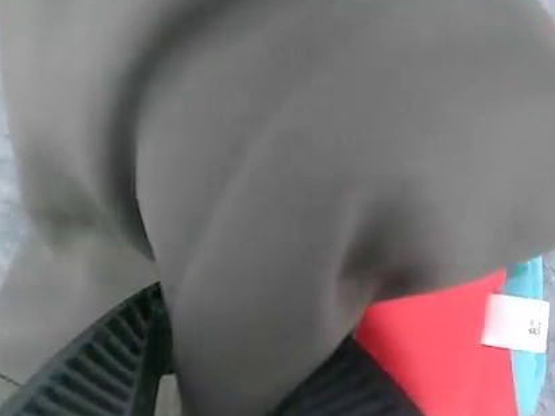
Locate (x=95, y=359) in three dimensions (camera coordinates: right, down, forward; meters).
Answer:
(-0.031, 0.026, 0.102)

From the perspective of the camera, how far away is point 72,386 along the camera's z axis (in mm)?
95

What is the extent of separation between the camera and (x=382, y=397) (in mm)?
96

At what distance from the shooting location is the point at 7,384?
0.754ft

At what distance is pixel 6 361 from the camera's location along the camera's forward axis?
227 mm

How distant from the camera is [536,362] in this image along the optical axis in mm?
197

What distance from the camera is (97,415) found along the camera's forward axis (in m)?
0.090

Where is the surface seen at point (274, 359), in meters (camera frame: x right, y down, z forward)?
(0.000, 0.027, 0.108)

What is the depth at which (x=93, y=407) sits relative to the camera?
3.59 inches

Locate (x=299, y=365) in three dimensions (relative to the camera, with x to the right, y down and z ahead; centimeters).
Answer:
(0.4, 2.8, 10.8)

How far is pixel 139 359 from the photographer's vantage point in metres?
0.104

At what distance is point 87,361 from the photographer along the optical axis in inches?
3.94
